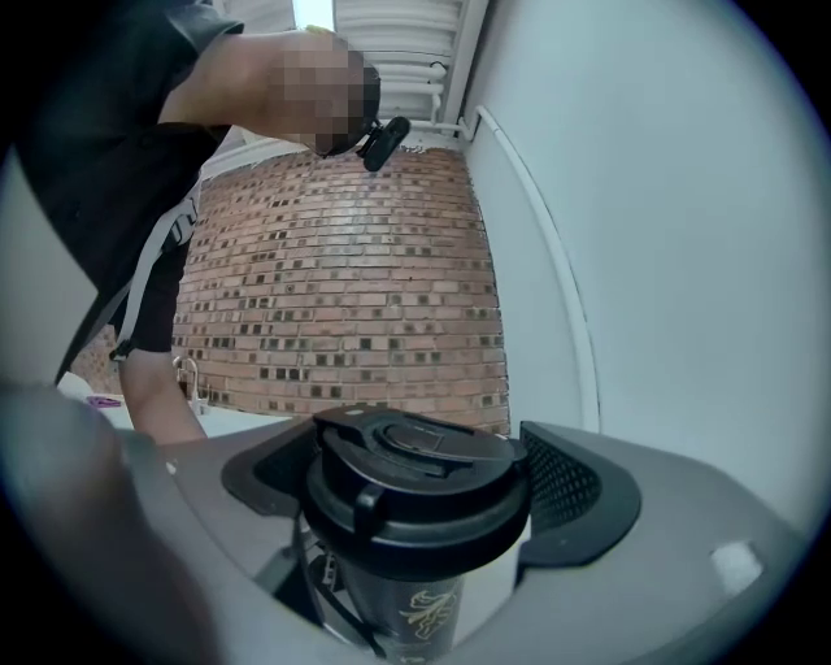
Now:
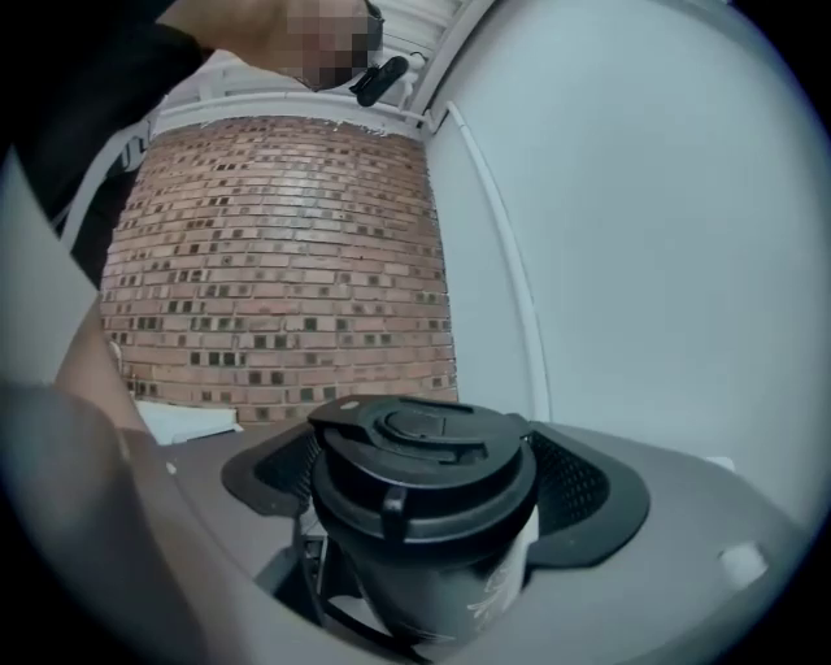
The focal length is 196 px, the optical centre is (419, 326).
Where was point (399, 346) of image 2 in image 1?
[449, 363]
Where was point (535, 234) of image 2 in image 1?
[585, 243]
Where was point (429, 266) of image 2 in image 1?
[478, 281]
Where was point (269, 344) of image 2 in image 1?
[329, 362]
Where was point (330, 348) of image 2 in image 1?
[383, 366]
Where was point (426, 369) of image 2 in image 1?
[476, 387]
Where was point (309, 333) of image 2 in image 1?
[364, 352]
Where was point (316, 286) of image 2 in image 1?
[370, 308]
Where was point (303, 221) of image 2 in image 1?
[355, 248]
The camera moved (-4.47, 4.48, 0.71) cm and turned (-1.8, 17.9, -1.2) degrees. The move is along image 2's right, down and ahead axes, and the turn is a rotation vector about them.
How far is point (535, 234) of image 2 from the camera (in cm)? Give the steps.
Same point in image 1: (585, 243)
Lens distortion: too large to triangulate
Depth by eye ≈ 46.2 cm
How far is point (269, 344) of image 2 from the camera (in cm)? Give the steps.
Same point in image 1: (329, 362)
Lens distortion: too large to triangulate
Depth by eye ≈ 55.7 cm
